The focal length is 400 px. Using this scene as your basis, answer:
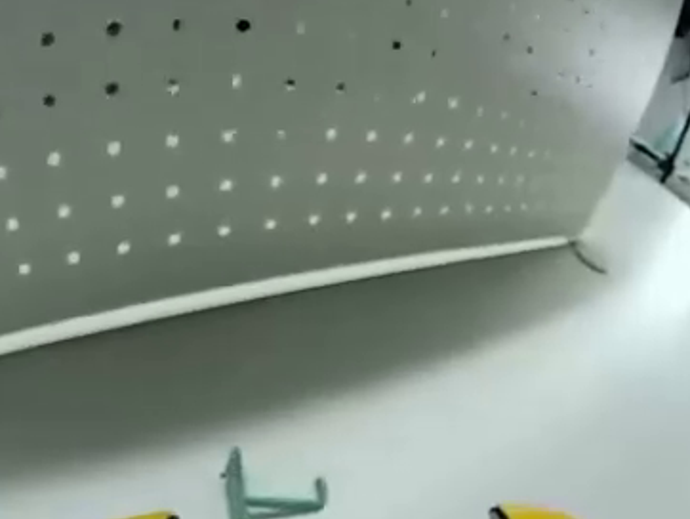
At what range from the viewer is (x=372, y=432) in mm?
181

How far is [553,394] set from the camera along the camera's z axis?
228 mm

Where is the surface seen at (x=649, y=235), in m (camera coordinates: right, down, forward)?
(0.565, -0.070, 0.603)

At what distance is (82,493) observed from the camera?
0.120m

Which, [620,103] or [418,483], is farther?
[620,103]

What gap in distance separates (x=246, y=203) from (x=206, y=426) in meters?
0.110

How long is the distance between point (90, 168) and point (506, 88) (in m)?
0.239

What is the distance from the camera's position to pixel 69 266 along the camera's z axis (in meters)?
0.163

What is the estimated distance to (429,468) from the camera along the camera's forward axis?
170 millimetres

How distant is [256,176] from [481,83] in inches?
5.74

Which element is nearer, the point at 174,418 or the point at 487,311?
the point at 174,418

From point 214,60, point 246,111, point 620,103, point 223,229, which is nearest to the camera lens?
point 214,60

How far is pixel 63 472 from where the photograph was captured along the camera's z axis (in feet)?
0.408

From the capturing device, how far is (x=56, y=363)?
0.166 metres

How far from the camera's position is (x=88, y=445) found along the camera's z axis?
138 millimetres

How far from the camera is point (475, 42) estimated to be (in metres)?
0.201

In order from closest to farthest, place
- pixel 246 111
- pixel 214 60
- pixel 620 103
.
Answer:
1. pixel 214 60
2. pixel 246 111
3. pixel 620 103

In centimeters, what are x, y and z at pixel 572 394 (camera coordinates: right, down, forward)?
(15.5, 8.4, 23.2)

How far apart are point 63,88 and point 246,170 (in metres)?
0.095

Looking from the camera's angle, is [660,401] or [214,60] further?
[660,401]

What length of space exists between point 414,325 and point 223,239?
126 millimetres

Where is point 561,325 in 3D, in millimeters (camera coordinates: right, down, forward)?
(175, 47, 291)

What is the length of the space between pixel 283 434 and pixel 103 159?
146 millimetres
